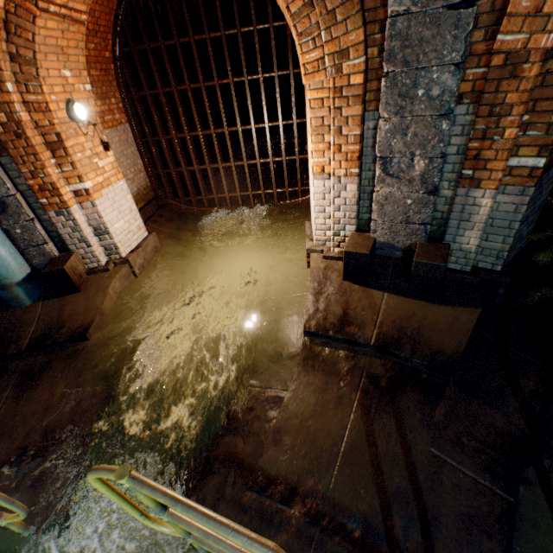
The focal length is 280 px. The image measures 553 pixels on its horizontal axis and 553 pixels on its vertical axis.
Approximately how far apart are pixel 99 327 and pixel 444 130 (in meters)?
4.84

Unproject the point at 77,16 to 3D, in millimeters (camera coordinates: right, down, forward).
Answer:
(-2494, -3252, 3463)

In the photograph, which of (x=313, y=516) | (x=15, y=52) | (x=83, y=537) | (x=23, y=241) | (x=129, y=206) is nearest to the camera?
(x=313, y=516)

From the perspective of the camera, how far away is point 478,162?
276cm

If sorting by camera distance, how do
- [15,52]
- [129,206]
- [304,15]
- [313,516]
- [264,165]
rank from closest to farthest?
[313,516], [304,15], [15,52], [129,206], [264,165]

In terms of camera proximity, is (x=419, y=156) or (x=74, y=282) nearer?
(x=419, y=156)

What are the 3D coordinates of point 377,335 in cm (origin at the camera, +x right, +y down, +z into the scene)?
(112, 66, 308)

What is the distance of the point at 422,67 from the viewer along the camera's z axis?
8.25ft

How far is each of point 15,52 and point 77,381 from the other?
3.83m

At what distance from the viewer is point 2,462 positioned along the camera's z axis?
254 cm

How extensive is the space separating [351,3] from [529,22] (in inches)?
55.8

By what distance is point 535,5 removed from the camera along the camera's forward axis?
6.75ft

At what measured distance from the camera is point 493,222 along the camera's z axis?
3.09m

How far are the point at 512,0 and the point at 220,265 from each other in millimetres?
4680

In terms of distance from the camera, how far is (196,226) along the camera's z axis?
6.59 metres

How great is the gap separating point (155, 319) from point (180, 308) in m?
0.40

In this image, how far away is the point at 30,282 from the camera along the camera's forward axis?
4117 mm

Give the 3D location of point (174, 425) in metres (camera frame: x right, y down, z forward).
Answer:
(-1.10, 1.61, 2.98)

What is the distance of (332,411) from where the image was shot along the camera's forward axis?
2566mm

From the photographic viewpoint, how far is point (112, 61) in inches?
213

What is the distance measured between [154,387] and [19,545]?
59.9 inches

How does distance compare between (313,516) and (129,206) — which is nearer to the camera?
(313,516)

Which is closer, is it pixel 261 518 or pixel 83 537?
pixel 261 518
